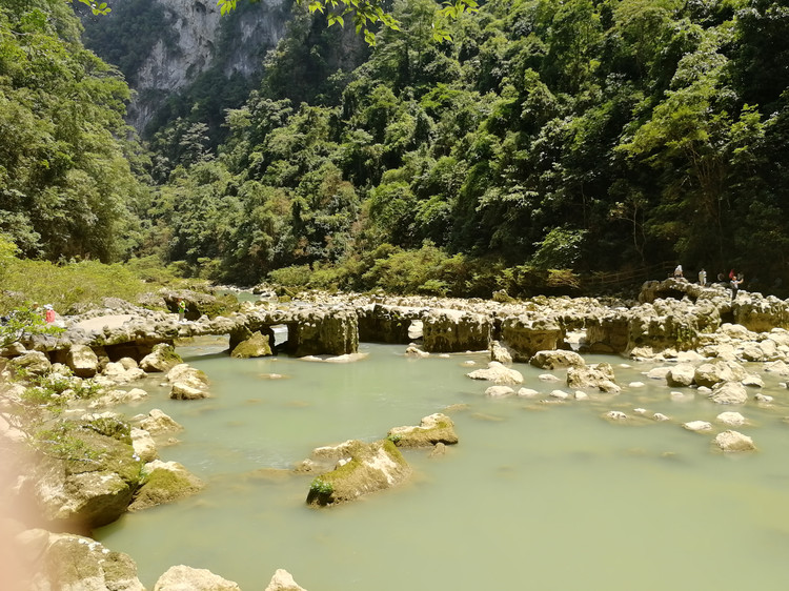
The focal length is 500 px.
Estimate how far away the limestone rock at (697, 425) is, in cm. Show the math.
Endpoints: (682, 426), (712, 426)
Actual size ≈ 38.7 cm
Size in pixels = 712 - 682 = 30 px
Depth = focal length * actual size / size in pixels = 500 * 38.7 / 30 = 645.0 cm
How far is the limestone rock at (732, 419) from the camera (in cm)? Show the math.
Endpoints: (716, 418), (745, 419)
Actual size ≈ 40.0 cm
Size in pixels = sqrt((745 - 716)^2 + (419 - 418)^2) = 29 px
Depth = focal length * actual size / size in pixels = 500 * 40.0 / 29 = 689.7 cm
